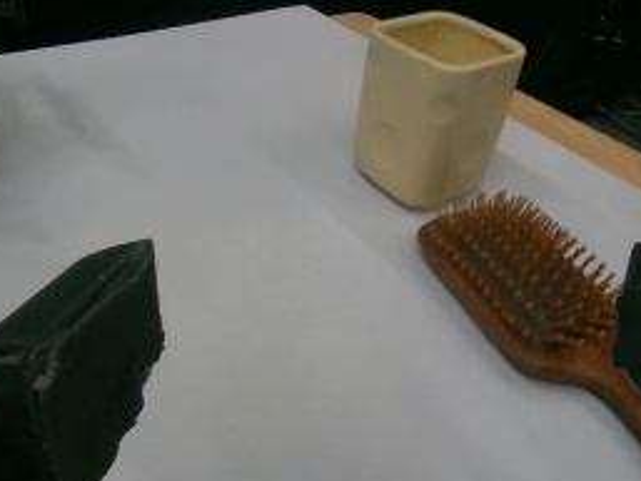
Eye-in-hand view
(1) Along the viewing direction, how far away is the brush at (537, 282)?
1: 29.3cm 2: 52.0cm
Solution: 1
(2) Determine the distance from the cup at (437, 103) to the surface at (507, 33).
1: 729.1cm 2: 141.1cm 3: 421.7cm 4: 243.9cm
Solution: 2
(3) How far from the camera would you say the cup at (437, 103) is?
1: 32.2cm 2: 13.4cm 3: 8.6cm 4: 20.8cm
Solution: 1
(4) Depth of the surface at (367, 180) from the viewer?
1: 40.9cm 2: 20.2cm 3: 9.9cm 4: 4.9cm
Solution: 1
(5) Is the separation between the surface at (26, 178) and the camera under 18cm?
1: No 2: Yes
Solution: 1
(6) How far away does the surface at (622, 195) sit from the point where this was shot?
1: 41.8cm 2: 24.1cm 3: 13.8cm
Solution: 1
